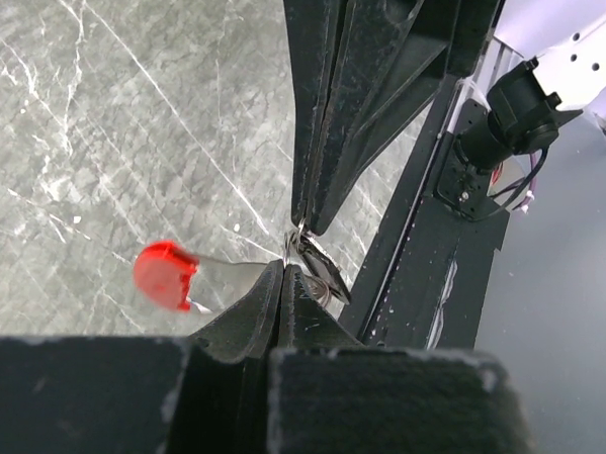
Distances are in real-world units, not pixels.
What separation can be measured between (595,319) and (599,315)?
1.1cm

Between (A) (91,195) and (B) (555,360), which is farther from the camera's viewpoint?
(B) (555,360)

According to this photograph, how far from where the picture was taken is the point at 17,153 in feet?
1.15

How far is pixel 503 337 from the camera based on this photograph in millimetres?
452

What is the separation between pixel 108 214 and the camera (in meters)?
0.36

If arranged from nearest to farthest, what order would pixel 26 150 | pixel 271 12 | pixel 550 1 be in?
1. pixel 26 150
2. pixel 271 12
3. pixel 550 1

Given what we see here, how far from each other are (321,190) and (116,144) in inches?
12.82

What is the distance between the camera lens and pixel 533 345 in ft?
1.52

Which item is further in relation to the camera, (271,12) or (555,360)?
(271,12)

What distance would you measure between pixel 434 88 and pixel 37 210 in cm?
34.0

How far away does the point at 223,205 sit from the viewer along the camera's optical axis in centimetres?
40.0

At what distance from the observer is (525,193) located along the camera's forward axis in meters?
0.56

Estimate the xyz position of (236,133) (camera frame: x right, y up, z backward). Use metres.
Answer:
(-0.074, 0.103, -0.437)

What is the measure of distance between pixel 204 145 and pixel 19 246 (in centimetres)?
19.1

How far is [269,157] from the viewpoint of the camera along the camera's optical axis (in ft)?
1.45

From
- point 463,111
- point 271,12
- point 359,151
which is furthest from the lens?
point 463,111

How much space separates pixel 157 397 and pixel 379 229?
43.8 centimetres

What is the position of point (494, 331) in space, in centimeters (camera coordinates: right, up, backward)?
(21.9, -11.9, -45.1)

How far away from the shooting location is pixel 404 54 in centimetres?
12.9

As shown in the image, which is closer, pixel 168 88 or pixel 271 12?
pixel 168 88

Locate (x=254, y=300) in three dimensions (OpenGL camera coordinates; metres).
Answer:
(-0.013, -0.019, -0.104)

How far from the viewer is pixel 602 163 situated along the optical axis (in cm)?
65.8

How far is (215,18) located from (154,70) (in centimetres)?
12.0
